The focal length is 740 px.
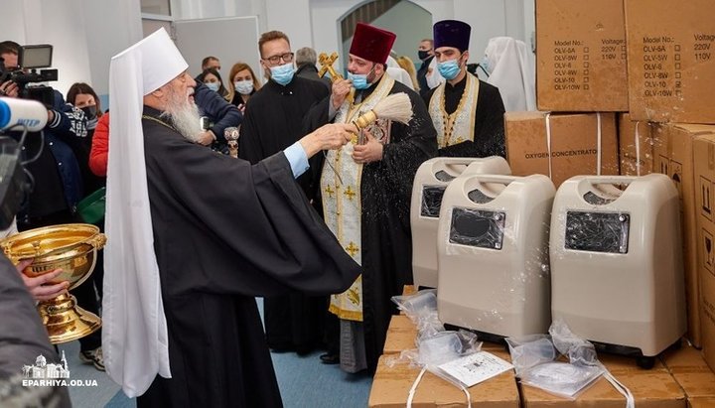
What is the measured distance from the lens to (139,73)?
208 centimetres

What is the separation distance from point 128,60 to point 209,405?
1.03 metres

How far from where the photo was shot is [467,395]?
5.00ft

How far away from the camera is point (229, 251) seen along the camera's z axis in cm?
213

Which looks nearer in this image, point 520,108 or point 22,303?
point 22,303

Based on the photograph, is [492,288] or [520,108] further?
[520,108]

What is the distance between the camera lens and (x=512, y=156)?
215 centimetres

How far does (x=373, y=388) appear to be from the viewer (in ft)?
5.29

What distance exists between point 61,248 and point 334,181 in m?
1.73

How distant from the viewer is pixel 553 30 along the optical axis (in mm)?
2027

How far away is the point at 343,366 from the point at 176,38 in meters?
5.98

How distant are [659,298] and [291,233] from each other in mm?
977

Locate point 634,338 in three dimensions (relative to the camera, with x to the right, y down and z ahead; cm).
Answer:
(58, 28, 156)

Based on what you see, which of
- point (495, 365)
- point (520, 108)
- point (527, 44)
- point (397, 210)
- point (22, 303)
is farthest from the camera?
point (527, 44)

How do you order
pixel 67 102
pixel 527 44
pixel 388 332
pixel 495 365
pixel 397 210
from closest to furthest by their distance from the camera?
pixel 495 365 → pixel 388 332 → pixel 397 210 → pixel 67 102 → pixel 527 44

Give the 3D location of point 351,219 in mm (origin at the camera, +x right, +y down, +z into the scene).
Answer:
(-29, 72, 3352)

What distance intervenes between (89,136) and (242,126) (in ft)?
3.05

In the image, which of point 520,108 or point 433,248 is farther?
point 520,108

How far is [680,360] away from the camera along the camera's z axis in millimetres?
1629

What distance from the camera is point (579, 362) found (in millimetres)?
1604

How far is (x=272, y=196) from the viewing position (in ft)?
6.82

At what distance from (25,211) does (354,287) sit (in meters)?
1.66

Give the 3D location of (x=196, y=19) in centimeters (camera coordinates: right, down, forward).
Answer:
(-184, -211, 843)
